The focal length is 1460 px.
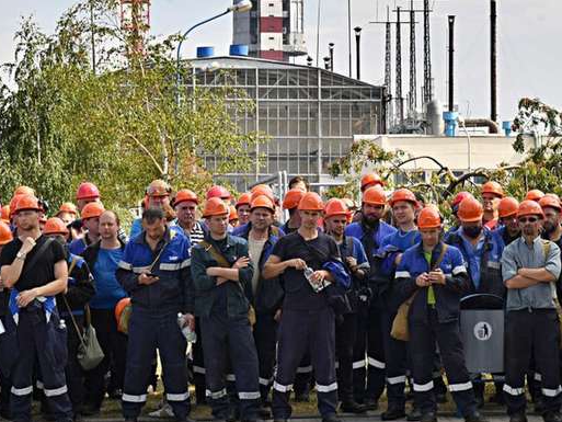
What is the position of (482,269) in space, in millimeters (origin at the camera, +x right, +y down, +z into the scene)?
(1886, 543, 13725)

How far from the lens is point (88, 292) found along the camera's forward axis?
12.9 metres

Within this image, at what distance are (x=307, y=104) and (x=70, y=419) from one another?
66809 millimetres

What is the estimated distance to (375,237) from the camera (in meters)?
14.0

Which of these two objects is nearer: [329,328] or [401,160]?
[329,328]

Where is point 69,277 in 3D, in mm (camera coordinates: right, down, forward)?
(-1863, 589, 12843)

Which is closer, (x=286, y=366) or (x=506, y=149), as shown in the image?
(x=286, y=366)

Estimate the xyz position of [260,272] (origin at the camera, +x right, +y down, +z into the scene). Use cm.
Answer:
(-19, 56, 1331)

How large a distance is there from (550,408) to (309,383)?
2.79 metres

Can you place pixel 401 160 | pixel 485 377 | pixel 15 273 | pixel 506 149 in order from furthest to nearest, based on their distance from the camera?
pixel 506 149 > pixel 401 160 > pixel 485 377 > pixel 15 273

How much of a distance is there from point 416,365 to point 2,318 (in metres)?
3.67

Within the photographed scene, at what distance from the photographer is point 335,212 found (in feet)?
44.3

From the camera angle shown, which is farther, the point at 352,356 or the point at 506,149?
the point at 506,149

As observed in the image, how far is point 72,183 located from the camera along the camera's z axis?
149 feet

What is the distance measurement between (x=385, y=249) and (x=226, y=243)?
1546 mm

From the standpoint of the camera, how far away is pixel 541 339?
12916 mm

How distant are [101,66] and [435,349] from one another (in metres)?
24.0

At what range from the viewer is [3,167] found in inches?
1765

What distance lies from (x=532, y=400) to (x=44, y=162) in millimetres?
33293

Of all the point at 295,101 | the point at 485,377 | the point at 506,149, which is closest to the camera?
the point at 485,377

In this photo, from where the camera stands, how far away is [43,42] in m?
43.4

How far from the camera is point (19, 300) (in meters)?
12.2

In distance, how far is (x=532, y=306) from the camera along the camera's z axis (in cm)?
1285
